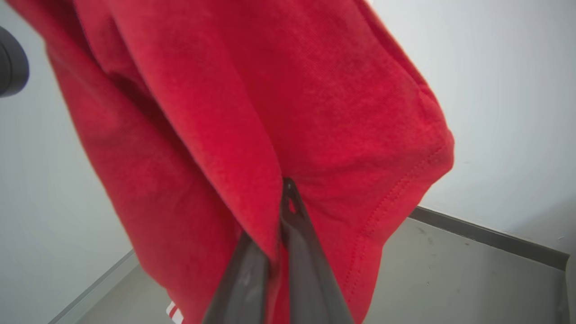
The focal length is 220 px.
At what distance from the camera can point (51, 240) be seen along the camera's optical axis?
54.4 centimetres

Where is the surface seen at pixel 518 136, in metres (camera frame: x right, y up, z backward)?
(0.378, 0.073, -0.347)

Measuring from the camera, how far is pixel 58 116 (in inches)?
20.09

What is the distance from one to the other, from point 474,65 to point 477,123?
102 millimetres

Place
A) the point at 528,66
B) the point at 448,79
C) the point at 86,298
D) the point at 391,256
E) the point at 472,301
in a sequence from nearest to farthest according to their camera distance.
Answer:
1. the point at 528,66
2. the point at 448,79
3. the point at 472,301
4. the point at 391,256
5. the point at 86,298

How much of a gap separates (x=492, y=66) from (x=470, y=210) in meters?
0.307

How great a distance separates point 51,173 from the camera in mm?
527

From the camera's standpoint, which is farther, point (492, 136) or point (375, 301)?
point (375, 301)

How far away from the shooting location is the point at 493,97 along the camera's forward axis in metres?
0.340

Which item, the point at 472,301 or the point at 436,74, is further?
the point at 472,301

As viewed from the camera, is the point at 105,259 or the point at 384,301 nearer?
the point at 384,301

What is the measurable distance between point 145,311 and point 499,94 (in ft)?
2.996

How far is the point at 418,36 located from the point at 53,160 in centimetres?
84.8

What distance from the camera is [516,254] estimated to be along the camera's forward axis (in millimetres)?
461

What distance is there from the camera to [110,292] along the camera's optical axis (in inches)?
26.20

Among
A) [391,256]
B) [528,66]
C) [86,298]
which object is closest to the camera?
[528,66]

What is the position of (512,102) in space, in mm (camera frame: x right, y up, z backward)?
(348, 121, -327)

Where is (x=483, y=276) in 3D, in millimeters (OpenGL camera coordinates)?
(417, -205, -453)

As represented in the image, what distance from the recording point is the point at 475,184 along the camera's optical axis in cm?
44.1

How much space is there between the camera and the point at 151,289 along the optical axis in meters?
0.641

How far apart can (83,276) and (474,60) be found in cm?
106.2

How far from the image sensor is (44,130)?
505 millimetres

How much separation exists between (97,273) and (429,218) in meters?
0.994
